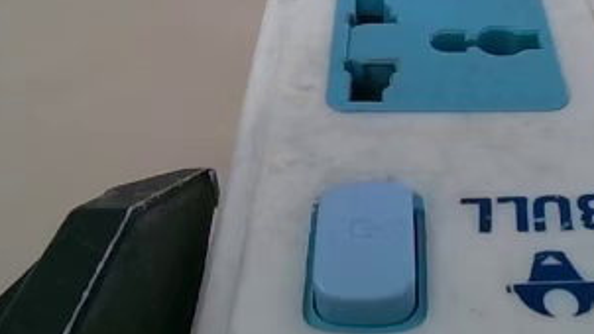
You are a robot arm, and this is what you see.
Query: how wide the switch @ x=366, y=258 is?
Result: 1.1 centimeters
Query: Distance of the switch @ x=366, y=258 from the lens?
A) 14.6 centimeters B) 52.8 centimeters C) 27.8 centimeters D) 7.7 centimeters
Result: D) 7.7 centimeters
